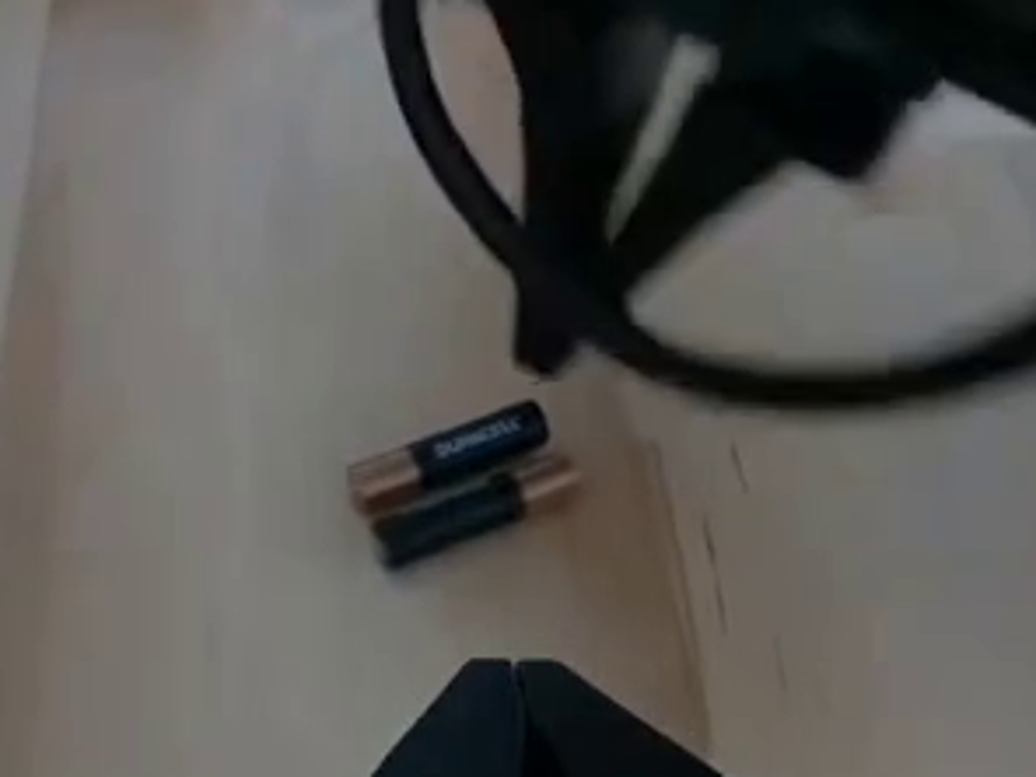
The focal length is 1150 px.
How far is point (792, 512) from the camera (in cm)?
23.6
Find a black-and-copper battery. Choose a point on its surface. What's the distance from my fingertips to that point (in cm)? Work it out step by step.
Where the fingertips would meet: pixel (503, 709), depth: about 10.9 cm
Black-and-copper battery: pixel (505, 435), depth: about 23.4 cm
Forward = object depth - fingertip depth = 23.4 - 10.9 = 12.5 cm
Right of the fingertips: about 1.3 cm
Down from the fingertips: about -3.5 cm
Total distance = sqrt(forward^2 + right^2 + down^2) = sqrt(12.5^2 + 1.3^2 + (-3.5)^2) = 13.0 cm
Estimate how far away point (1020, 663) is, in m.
0.218
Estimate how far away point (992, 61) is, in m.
0.150
